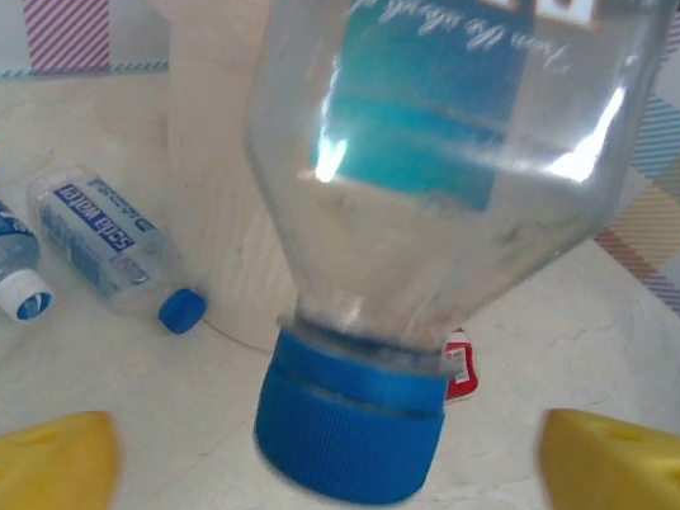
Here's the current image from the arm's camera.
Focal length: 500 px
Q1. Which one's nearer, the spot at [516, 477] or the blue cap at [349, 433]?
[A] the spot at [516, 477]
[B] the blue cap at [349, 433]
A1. B

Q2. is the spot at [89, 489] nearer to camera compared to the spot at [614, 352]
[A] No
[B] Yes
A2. B

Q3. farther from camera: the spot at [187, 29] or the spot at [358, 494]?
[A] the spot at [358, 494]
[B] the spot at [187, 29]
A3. B

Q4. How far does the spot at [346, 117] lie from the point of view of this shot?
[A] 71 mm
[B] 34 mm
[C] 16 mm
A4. A

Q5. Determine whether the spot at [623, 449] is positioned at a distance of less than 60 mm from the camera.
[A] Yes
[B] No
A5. B

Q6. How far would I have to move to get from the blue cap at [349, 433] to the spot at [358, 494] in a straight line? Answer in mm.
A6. 11 mm

